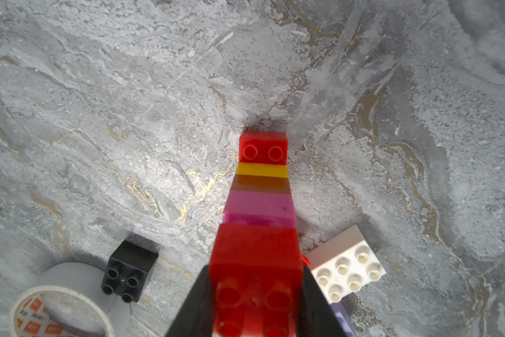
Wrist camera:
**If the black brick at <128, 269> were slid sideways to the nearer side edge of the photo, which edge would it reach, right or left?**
Left.

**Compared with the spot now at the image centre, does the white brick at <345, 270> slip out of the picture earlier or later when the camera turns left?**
Earlier.

